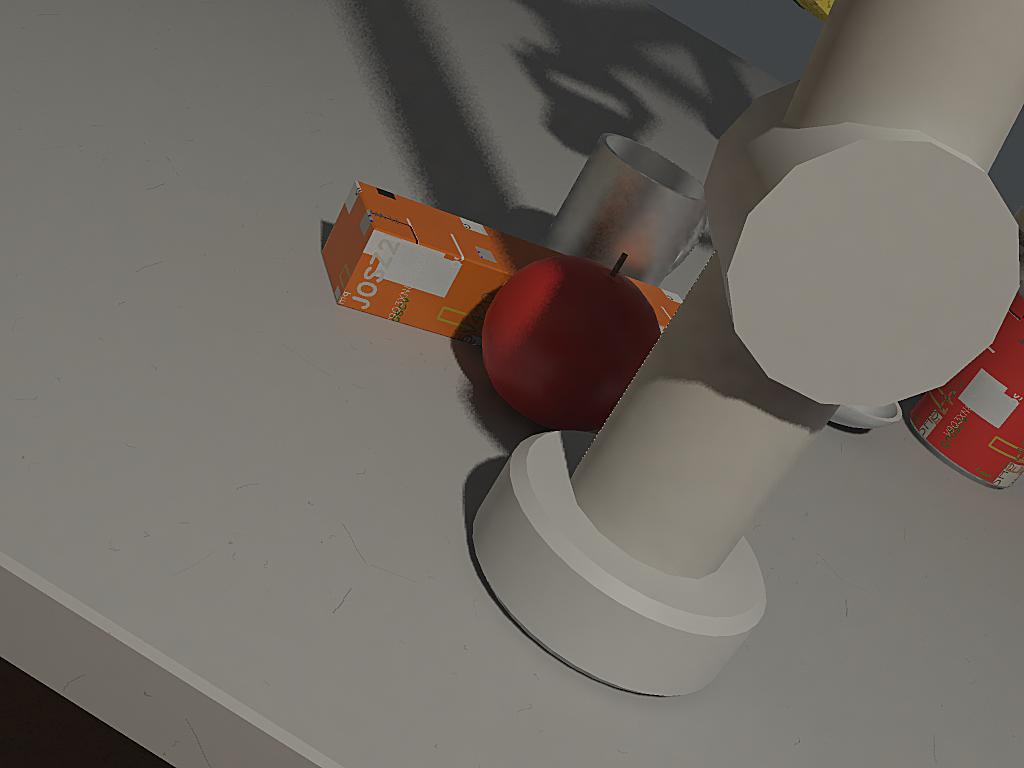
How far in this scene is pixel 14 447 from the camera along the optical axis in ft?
1.037

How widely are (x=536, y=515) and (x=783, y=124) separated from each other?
0.136m

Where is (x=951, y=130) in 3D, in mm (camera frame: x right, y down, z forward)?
(112, -64, 292)

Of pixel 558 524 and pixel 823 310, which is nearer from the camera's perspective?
pixel 823 310

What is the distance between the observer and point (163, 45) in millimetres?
639

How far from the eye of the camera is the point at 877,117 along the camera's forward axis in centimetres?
29.5

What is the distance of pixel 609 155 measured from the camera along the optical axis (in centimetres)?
56.8

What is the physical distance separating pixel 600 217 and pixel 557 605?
273 millimetres

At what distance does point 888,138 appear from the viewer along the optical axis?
28.4cm

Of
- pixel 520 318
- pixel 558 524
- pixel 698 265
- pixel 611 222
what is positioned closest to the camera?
pixel 558 524

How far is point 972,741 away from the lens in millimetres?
437

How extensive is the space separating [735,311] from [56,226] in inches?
10.20

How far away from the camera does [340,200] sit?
57.7 cm

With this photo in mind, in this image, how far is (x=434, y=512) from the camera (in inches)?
15.31

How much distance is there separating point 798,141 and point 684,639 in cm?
14.9

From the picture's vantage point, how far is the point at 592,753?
1.073 feet

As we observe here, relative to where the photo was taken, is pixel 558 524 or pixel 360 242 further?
pixel 360 242

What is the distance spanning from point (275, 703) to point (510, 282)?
0.727 ft

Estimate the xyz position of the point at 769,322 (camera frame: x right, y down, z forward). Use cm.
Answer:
(6.8, -1.6, 30.5)

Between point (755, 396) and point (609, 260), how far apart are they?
25.8 centimetres

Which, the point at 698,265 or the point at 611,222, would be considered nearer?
the point at 611,222

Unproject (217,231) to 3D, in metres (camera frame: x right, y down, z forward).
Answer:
(-0.124, -0.064, 0.483)

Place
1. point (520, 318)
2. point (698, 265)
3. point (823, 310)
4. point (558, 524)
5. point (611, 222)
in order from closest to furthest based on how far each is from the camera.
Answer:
point (823, 310), point (558, 524), point (520, 318), point (611, 222), point (698, 265)
